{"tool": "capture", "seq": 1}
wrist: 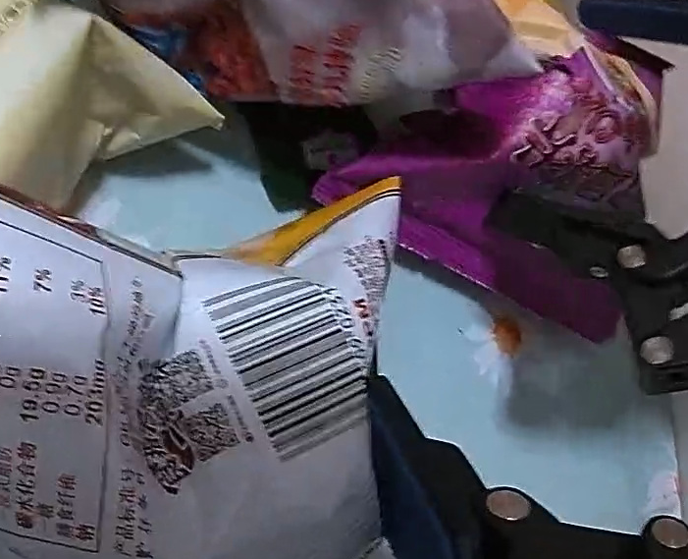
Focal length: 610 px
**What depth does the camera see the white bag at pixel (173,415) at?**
9.0 cm from the camera.

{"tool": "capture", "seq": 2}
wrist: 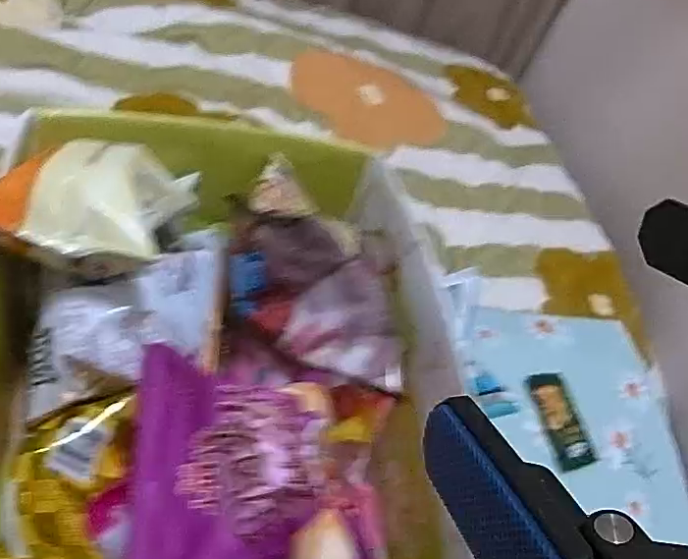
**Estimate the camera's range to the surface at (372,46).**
The surface at (372,46) sits about 128.0 cm away.

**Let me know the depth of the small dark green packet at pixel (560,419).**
The small dark green packet at pixel (560,419) sits about 56.9 cm away.

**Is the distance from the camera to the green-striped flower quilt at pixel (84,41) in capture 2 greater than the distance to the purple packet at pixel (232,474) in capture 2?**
Yes.

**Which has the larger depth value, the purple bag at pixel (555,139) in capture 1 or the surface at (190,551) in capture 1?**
The purple bag at pixel (555,139) in capture 1.

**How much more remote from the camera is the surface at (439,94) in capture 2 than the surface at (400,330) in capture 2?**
Close to 83.2 cm.

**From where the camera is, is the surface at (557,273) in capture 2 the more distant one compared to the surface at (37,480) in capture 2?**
Yes.

